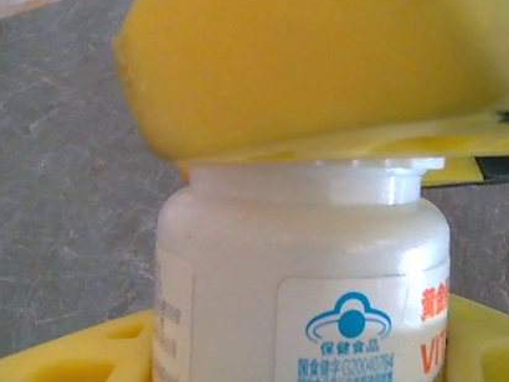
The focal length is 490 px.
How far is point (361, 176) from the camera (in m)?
0.06
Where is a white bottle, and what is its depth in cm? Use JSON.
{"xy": [303, 270], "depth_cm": 5.6}
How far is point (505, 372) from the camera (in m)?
0.07
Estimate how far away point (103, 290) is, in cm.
32.7
